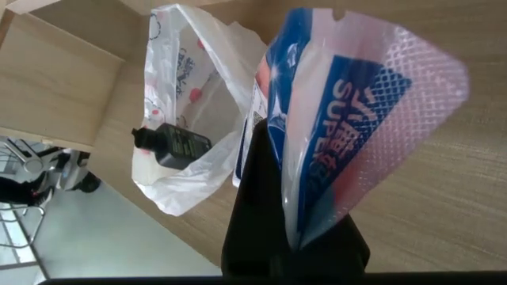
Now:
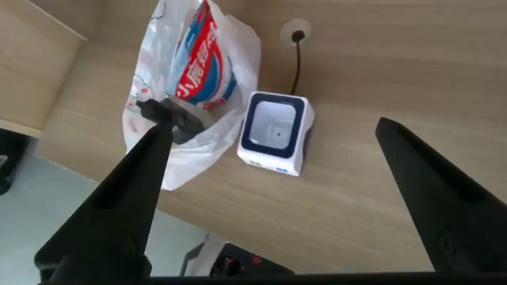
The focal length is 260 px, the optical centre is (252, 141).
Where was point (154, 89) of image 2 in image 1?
[164, 110]
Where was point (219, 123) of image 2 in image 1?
[213, 150]
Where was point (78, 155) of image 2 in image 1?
[114, 171]
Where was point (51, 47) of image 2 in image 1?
[94, 72]
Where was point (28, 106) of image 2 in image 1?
[80, 126]
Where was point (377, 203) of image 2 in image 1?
[403, 257]
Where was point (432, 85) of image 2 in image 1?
[498, 89]
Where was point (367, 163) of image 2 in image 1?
[392, 201]
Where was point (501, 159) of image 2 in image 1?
out of view
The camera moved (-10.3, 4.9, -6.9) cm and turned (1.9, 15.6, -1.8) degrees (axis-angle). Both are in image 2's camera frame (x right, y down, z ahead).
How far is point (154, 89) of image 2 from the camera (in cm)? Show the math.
Match in image 1: (164, 110)
Lens distortion: small
With the camera's turn undone = (164, 110) rotated by (-1.9, -15.6, 1.8) degrees = (76, 111)
Disparity in x = 76 - 154 = -78 px
Pixels from centre = 76 - 252 = -176 px
Depth = (focal length * move right - pixels from centre * move ahead) / disparity = (260 * (-10.3) - (-176) * (-6.9)) / (-78) = (-2678 - 1214.4) / (-78) = -3892.4 / (-78) = 49.9 cm
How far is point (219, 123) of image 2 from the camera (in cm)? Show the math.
Match in image 1: (213, 150)
Lens distortion: small
With the camera's turn undone = (213, 150) rotated by (-1.9, -15.6, 1.8) degrees = (135, 157)
Disparity in x = 135 - 219 = -84 px
Pixels from centre = 135 - 252 = -117 px
Depth = (focal length * move right - pixels from centre * move ahead) / disparity = (260 * (-10.3) - (-117) * (-6.9)) / (-84) = (-2678 - 807.3) / (-84) = -3485.3 / (-84) = 41.5 cm
